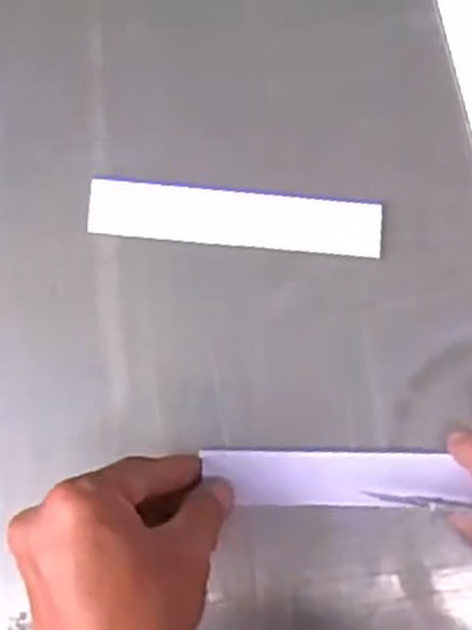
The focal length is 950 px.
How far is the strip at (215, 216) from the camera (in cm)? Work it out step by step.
Edges: (88, 205), (382, 233)
Physical span ≈ 15.2 cm
Span in the image = √((382 - 88)² + (233 - 205)²) = 295 px
Distance from the camera = focal length × physical span / span in the image = 950 × 15.2 / 295 = 48.9 cm
